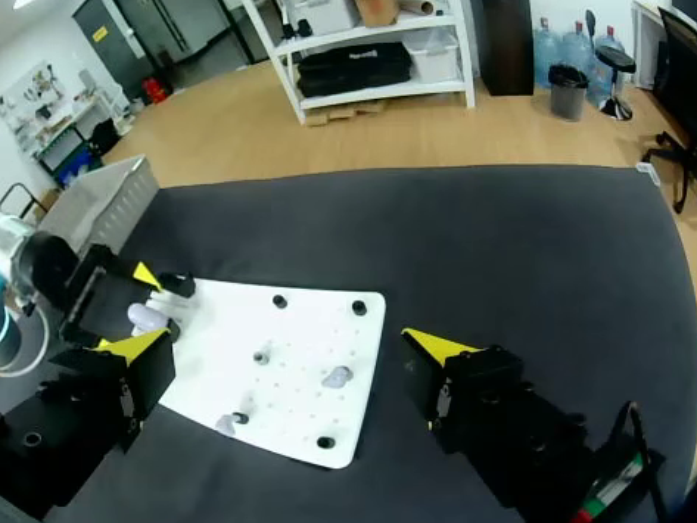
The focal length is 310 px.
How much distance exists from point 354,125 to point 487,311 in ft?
5.770

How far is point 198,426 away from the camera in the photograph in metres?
0.252

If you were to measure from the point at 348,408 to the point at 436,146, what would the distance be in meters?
1.518

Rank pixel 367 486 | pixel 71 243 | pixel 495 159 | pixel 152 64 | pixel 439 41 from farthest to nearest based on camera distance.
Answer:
1. pixel 152 64
2. pixel 439 41
3. pixel 495 159
4. pixel 71 243
5. pixel 367 486

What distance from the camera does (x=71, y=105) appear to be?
2268 mm

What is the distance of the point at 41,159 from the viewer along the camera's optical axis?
1.970m

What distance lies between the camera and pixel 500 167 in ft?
1.127

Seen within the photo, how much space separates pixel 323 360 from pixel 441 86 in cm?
179.0

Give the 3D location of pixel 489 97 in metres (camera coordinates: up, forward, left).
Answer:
(0.976, 1.621, -0.931)

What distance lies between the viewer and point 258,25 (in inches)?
53.16

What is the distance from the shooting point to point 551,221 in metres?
0.284

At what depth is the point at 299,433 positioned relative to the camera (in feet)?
0.754

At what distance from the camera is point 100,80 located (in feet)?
8.798

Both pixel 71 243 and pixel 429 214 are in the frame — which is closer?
pixel 429 214

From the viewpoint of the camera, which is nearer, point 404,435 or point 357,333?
point 404,435

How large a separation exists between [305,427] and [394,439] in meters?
0.072

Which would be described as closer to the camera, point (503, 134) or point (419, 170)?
point (419, 170)

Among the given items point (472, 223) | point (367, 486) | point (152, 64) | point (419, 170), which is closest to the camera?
point (367, 486)

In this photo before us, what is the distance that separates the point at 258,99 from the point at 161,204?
2367 millimetres

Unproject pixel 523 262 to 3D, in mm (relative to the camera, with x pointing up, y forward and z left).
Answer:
(-6, 271, -172)

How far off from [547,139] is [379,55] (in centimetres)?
109.7

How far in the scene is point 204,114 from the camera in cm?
258.6

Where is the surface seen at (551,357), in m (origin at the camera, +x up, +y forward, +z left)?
(-0.085, 0.216, -0.175)
